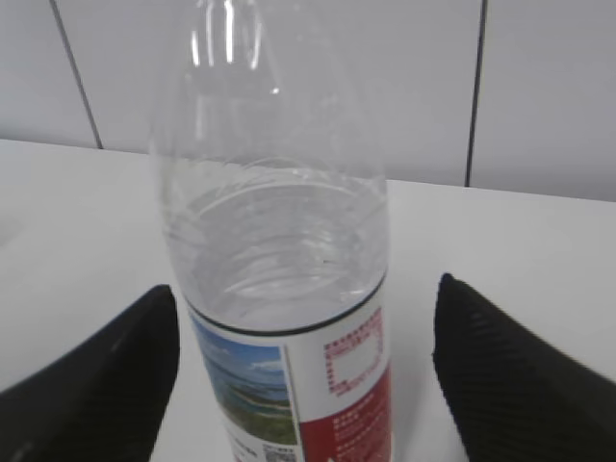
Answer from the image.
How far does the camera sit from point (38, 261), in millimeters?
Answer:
359 millimeters
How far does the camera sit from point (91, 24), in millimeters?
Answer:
478 millimeters
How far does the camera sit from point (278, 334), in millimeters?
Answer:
108 millimeters
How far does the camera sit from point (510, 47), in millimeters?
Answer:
370 millimeters
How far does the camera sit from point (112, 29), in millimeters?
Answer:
473 millimeters
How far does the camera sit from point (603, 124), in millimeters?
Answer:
379 millimeters
